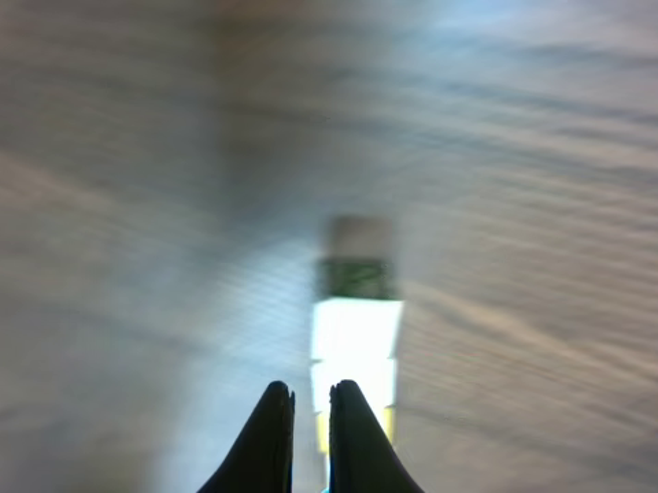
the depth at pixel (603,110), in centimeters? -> It's about 16.6 cm away.
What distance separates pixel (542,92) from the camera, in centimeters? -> I'd estimate 16.3 cm.
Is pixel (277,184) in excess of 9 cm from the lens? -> Yes
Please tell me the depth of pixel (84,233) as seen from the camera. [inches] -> It's roughly 7.5 in from the lens.
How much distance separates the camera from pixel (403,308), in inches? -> About 8.3 in from the camera.
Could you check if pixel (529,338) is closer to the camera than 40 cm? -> Yes
